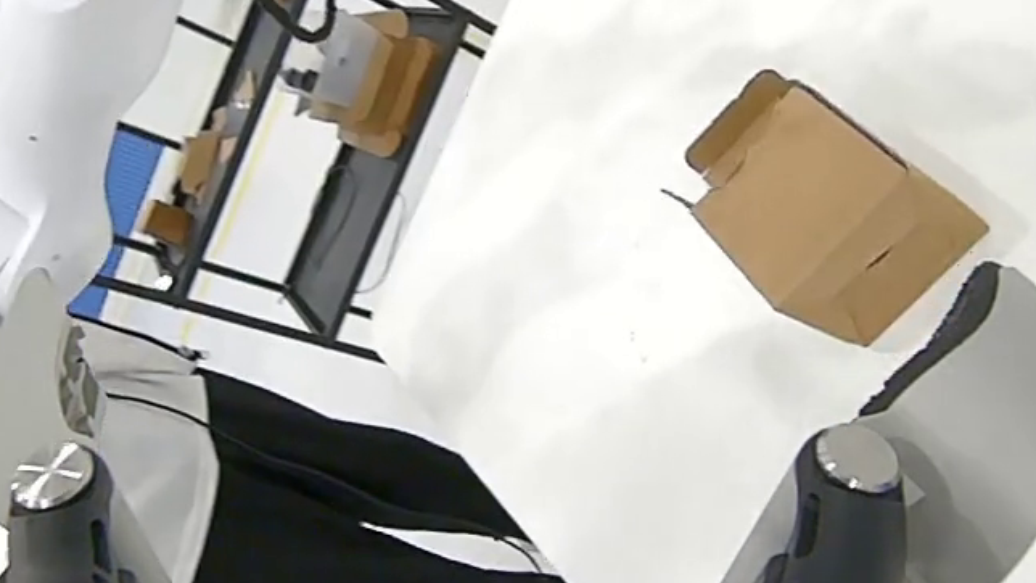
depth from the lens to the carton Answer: approximately 34.1 cm
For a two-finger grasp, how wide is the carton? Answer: approximately 8.6 cm
